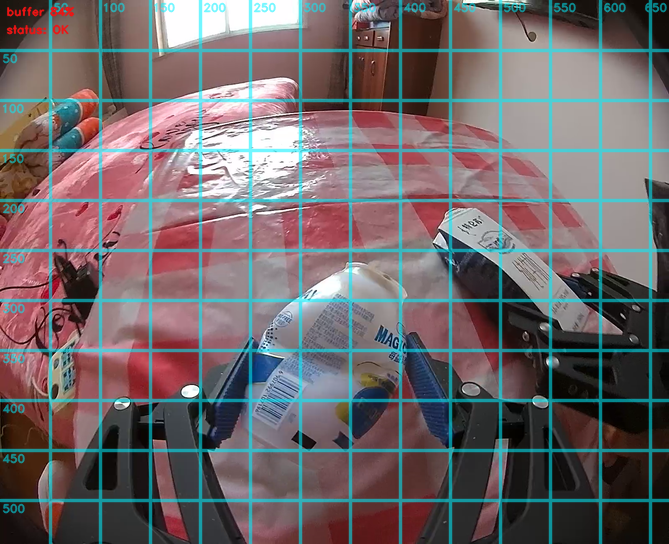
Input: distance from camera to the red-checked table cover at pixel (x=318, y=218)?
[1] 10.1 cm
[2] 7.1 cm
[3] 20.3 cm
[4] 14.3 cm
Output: 3
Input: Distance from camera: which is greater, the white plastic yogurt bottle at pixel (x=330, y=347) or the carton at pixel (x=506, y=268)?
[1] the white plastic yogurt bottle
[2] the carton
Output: 2
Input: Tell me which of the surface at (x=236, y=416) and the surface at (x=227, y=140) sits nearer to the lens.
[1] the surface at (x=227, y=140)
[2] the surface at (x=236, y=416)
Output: 2
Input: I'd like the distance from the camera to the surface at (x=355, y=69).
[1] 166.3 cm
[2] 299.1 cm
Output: 1
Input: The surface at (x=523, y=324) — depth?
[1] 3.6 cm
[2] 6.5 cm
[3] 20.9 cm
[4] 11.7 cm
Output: 4
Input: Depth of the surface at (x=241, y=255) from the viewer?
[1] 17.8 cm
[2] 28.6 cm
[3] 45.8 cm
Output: 1
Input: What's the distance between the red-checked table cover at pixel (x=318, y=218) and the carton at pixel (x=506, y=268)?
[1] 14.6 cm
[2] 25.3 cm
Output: 1
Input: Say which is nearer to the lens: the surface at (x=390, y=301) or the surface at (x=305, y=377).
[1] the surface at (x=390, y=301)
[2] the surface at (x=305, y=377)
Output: 2
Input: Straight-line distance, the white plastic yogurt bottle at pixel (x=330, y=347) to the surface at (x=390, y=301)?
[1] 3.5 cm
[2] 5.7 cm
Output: 1
